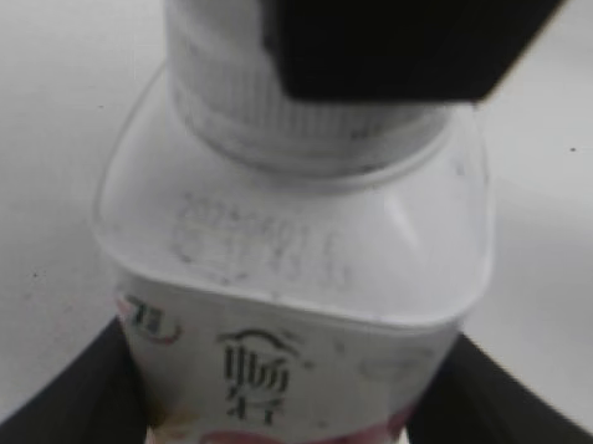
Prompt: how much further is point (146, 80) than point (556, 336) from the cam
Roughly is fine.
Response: Along the optical axis, point (146, 80) is offset behind point (556, 336) by 6cm.

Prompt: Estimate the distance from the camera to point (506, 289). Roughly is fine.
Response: The picture puts point (506, 289) at a depth of 18cm.

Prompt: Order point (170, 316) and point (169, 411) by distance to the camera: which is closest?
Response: Looking at point (170, 316) and point (169, 411), the camera sits closer to point (170, 316).

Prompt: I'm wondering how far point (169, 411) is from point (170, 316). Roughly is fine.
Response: In the real scene, point (170, 316) and point (169, 411) are separated by 3cm, point to point.

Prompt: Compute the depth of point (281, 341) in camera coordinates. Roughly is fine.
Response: From the viewpoint of this photo, point (281, 341) is 8cm away.

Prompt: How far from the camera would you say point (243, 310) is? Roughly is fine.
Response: From where the picture was taken, point (243, 310) is about 7cm away.

